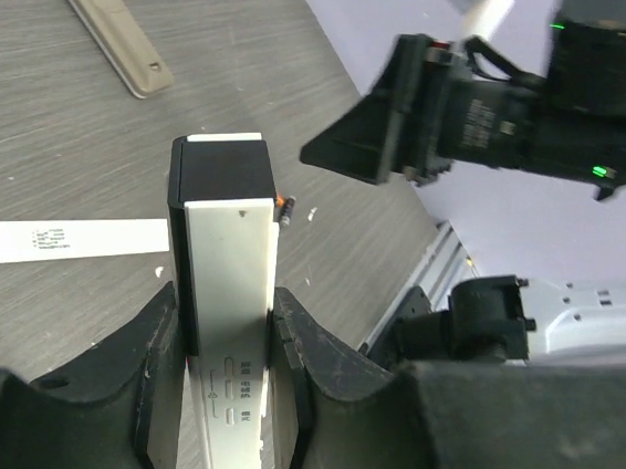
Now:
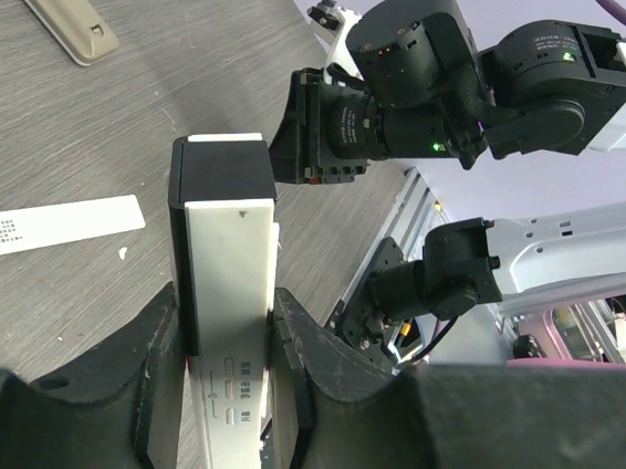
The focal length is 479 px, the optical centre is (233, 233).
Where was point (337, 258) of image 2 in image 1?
[364, 301]
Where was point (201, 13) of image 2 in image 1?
[251, 60]
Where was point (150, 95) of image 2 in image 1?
[197, 130]
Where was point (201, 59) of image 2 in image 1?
[247, 101]
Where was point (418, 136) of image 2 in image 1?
moved
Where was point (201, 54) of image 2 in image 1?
[248, 97]
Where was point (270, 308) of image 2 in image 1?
on the gripper
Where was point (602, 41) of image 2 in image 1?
moved
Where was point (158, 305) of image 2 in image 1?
on the gripper
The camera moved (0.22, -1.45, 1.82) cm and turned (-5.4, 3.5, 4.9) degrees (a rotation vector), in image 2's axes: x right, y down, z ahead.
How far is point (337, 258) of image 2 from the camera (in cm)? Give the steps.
Match in image 1: (364, 301)
Lens distortion: small
With the camera's turn undone = (364, 301) rotated by (5.4, -3.5, -4.9) degrees = (335, 245)
Disparity in y = 245 - 258 = -13 px
Pixels from centre = 245 - 233 = 12 px
Depth = (focal length * move down - pixels from centre * move ahead) / disparity = (479 * (-1.45) - 12 * 1.82) / (-13) = (-694.55 - 21.84) / (-13) = -716.39 / (-13) = 55.1 cm
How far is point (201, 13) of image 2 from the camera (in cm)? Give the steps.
Match in image 1: (251, 60)
Lens distortion: small
With the camera's turn undone = (251, 60) rotated by (5.4, -3.5, -4.9) degrees = (204, 7)
Disparity in y = 7 - 13 = -6 px, too small to triangulate
Depth by eye: about 54.9 cm
